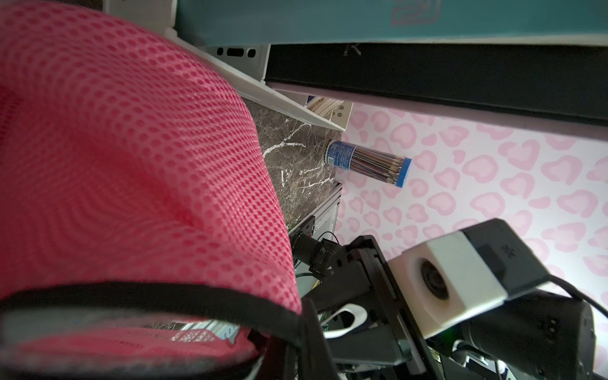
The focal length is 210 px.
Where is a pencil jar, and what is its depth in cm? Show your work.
Pixel: (383, 167)
Opposite edges: (327, 148), (406, 173)
Span in the image = √((406 − 327)² + (173 − 148)²) = 83 px
Physical span ≈ 20.1 cm
Depth = focal length × physical span ÷ span in the image = 210 × 20.1 ÷ 83 = 50.9 cm
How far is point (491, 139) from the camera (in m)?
0.540
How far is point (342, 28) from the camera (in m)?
0.075
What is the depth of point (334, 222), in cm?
84.0
